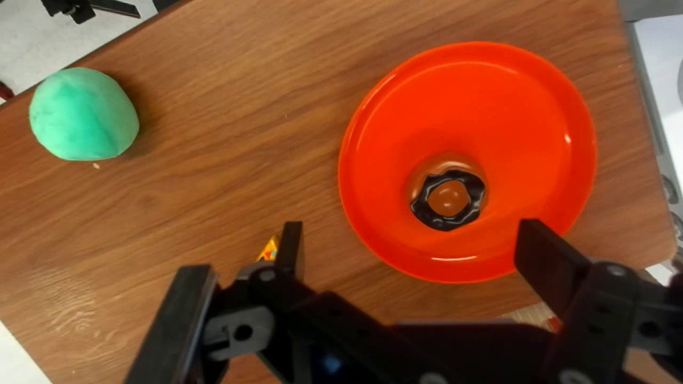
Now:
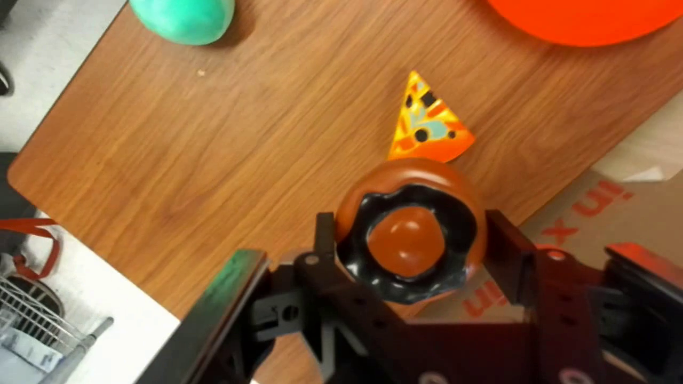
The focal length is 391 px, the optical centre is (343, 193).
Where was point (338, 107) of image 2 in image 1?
[208, 236]
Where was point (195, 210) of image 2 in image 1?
[59, 266]
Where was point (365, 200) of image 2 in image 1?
moved
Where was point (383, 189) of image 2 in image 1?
moved
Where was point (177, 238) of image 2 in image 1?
[37, 281]
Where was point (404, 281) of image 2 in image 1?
moved
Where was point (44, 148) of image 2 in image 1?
out of view
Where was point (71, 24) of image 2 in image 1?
out of view
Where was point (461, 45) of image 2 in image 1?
[323, 230]
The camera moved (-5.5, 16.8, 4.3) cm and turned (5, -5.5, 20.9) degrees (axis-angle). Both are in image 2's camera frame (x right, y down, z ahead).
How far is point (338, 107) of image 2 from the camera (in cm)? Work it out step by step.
Match in image 1: (208, 236)
Lens distortion: small
Corrected for the turn = (208, 236) rotated by (-5, 5.5, -20.9) degrees = (276, 307)
Parallax in y = 307 - 107 = 200 px
Pixels from centre = 307 - 193 = 114 px
Depth = (focal length * move down - pixels from centre * move ahead) / parallax = (391 * 16.8 - 114 * 4.3) / 200 = (6568.8 - 490.2) / 200 = 6078.6 / 200 = 30.4 cm
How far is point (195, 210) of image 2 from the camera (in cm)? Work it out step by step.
Match in image 1: (59, 266)
Lens distortion: small
Corrected for the turn = (59, 266) rotated by (-5, 5.5, -20.9) degrees = (153, 384)
Parallax in y = 384 - 210 = 174 px
Pixels from centre = 384 - 193 = 191 px
Depth = (focal length * move down - pixels from centre * move ahead) / parallax = (391 * 16.8 - 191 * 4.3) / 174 = (6568.8 - 821.3) / 174 = 5747.5 / 174 = 33.0 cm
